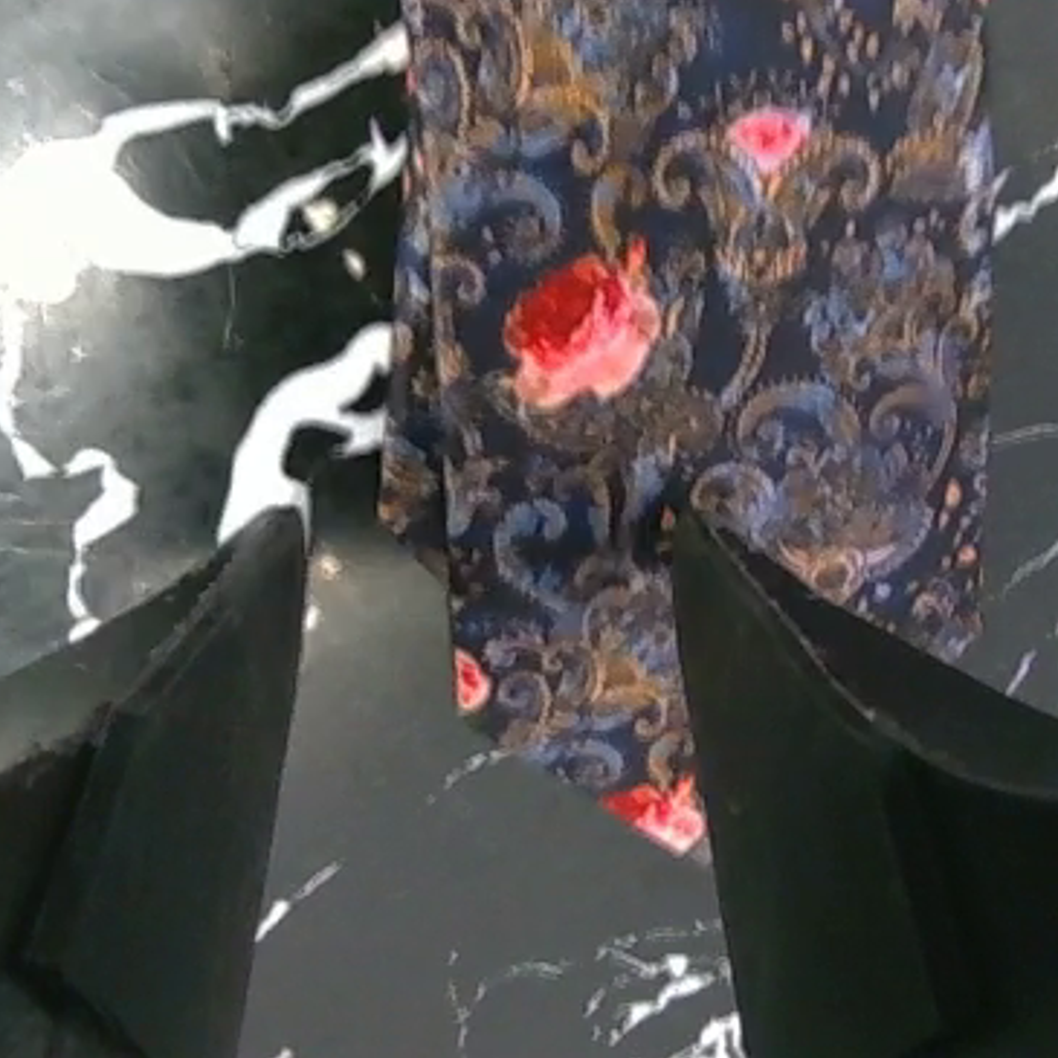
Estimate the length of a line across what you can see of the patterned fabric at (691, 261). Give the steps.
Real span ≈ 7.5 cm
Opposite edges: (397, 267), (985, 257)
Span in the image = √((985 - 397)² + (267 - 257)²) = 588 px
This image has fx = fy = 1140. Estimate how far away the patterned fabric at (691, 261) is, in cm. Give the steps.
Depth = focal length · real span / span in the image = 1140 · 7.5 / 588 = 14.5 cm
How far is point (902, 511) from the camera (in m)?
0.16
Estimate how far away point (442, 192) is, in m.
0.13
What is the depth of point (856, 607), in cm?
16.3
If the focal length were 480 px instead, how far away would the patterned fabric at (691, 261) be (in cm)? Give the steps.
Depth = focal length · real span / span in the image = 480 · 7.5 / 588 = 6.1 cm
